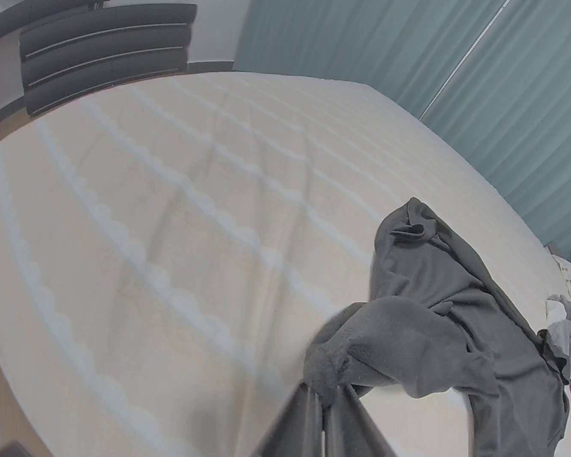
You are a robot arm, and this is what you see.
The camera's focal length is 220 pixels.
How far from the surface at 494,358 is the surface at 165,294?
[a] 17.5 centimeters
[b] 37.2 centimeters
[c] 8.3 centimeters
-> b
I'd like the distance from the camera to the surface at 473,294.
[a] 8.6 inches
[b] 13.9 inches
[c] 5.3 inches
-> a
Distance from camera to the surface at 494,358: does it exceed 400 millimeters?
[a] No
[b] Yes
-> a
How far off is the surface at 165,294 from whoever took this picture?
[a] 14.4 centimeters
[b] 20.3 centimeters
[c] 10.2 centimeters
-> a
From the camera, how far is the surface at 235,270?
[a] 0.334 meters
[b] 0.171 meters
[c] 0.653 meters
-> b
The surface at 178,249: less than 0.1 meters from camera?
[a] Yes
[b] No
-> b
